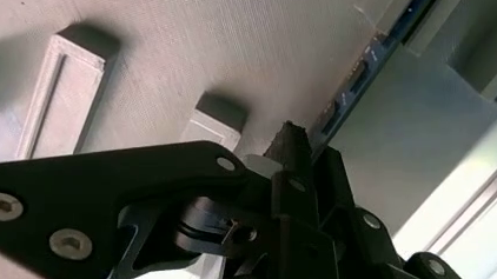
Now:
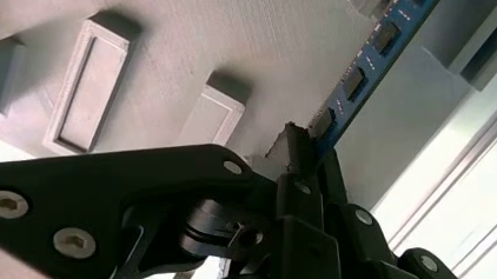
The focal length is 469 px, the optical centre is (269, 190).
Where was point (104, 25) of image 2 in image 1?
[75, 41]
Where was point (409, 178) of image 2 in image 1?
[427, 210]
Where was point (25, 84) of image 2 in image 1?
out of view
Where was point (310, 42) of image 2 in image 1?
[316, 60]
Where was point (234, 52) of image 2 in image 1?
[229, 71]
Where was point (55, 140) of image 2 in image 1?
hidden
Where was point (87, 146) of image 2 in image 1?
hidden
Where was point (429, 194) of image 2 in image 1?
[450, 228]
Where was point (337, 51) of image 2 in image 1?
[348, 69]
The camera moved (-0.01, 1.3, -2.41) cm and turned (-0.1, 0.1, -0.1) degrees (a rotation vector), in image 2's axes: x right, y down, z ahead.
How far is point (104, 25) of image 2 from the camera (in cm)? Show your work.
Same point in image 1: (75, 41)
Lens distortion: small
Corrected for the turn = (75, 41) rotated by (0.1, -0.1, 0.1) degrees = (74, 40)
Parallax in x = 74 - 104 = -30 px
Pixels from centre = 74 - 269 = -195 px
Depth = (focal length * move right - pixels from centre * move ahead) / parallax = (469 * (-0.01) - (-195) * (-2.41)) / (-30) = (-4.69 - 469.95) / (-30) = -474.64 / (-30) = 15.8 cm
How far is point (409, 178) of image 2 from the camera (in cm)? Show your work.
Same point in image 1: (427, 210)
Lens distortion: small
Corrected for the turn = (427, 210) rotated by (0.1, -0.1, 0.1) degrees = (426, 209)
Parallax in y = 209 - 178 = 31 px
Pixels from centre = 209 - 190 = 19 px
Depth = (focal length * move down - pixels from centre * move ahead) / parallax = (469 * 1.3 - 19 * (-2.41)) / 31 = (609.7 - (-45.79)) / 31 = 655.49 / 31 = 21.1 cm
